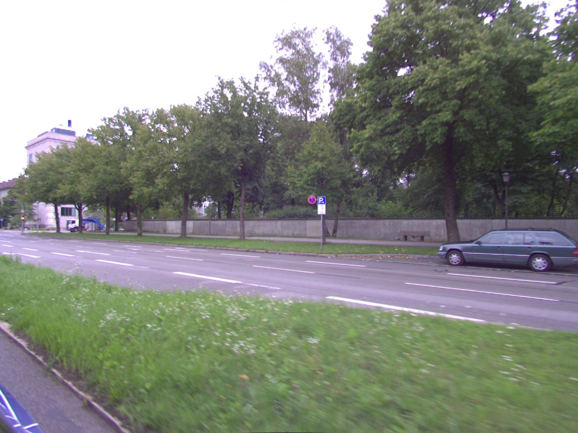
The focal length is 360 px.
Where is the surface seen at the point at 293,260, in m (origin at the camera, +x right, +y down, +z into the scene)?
(0.22, 1.95, 16.53)

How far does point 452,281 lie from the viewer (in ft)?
32.3

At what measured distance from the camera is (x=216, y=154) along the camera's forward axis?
28.0 metres

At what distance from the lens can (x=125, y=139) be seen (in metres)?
38.5

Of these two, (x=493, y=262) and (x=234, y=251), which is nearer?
(x=493, y=262)

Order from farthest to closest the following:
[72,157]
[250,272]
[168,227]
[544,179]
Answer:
[168,227] → [72,157] → [544,179] → [250,272]

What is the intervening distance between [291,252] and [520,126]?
39.7 ft

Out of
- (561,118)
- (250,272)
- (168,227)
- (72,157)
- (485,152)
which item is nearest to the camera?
(250,272)

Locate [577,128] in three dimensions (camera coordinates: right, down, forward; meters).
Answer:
(9.26, -2.74, 11.61)

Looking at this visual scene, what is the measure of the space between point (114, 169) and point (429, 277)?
33.3m

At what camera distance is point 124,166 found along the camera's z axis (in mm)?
32817

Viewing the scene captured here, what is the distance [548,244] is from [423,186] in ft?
75.6

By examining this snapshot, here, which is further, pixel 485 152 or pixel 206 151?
pixel 206 151

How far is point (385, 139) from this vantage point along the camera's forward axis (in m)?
16.7

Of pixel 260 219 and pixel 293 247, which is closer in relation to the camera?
pixel 293 247

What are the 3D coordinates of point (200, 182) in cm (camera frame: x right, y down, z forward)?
(-723, -275, 2937)

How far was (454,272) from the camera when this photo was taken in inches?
485

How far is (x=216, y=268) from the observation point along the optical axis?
41.0ft

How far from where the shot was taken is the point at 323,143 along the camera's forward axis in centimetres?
2202

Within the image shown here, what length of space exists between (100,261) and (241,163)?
1264 centimetres

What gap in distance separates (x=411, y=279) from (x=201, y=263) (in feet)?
26.6

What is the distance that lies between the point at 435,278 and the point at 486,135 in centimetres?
806

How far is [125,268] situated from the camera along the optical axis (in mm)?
12192
